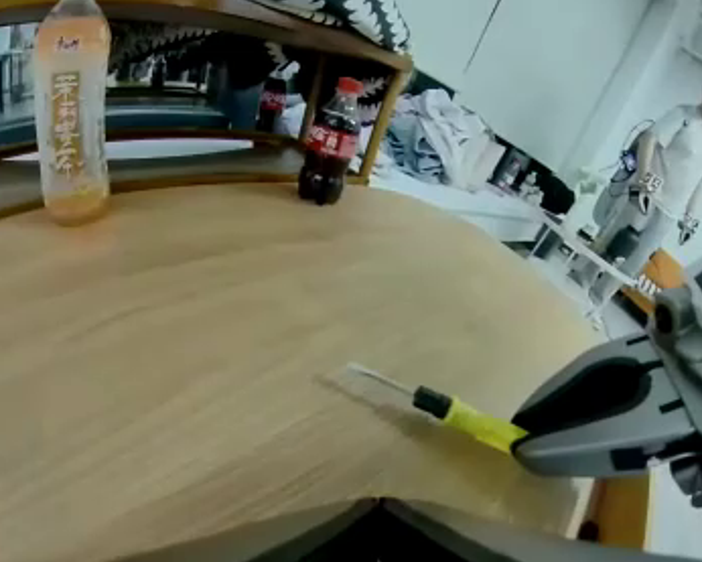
Question: What is the Euclidean distance between the spot at [195, 323] and the cola bottle at [323, 145]?
Answer: about 28.2 cm

Question: Find the distance between the cola bottle at [323, 145] and the camera.
Answer: about 38.5 cm

Question: closer one? the spot at [195, 323] / the spot at [481, 193]
Answer: the spot at [195, 323]

Question: Estimate depth: the spot at [349, 293].
Answer: about 27.5 cm

Question: In this photo, does the spot at [278, 92] lie less than 140 cm from the point the shot was taken from? (yes/no)
Answer: yes

Question: So how far away from us is the spot at [573, 504] in this picture?
Answer: about 14.7 cm

Question: From where the camera stands, is the spot at [425, 203] or the spot at [443, 494] closer?
Answer: the spot at [443, 494]

